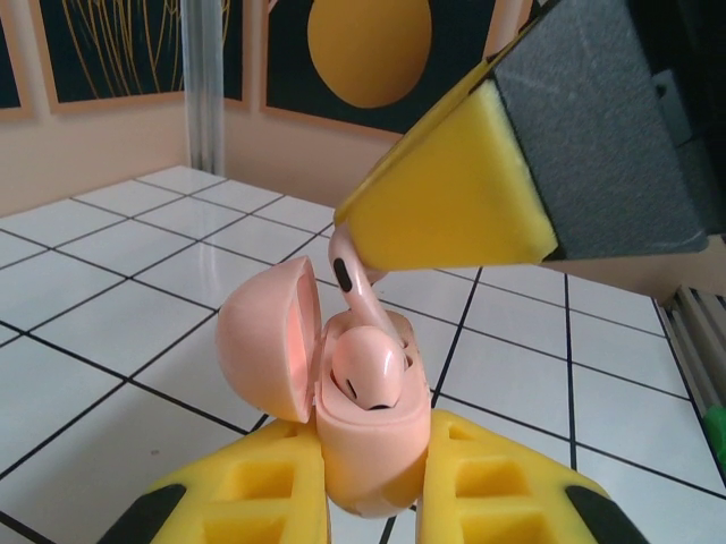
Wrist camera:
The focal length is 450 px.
1. When you look at this picture and think about how far things are from the camera, which would you say is nearer, the surface at (137,387) or the surface at (186,68)?
The closer one is the surface at (137,387).
2. When you look at this picture and think about how far things are from the camera, which would you say is nearer, the surface at (593,205) or the surface at (575,353)?
The closer one is the surface at (593,205).
3. When you look at this picture and think about how far things are from the camera, which would you say is nearer, the surface at (102,185) or the surface at (126,266)?
The closer one is the surface at (126,266).
4. Measure how far the surface at (186,68) and the surface at (575,353) are from each other. In centimeters, please.
Around 65.8 cm, point to point.
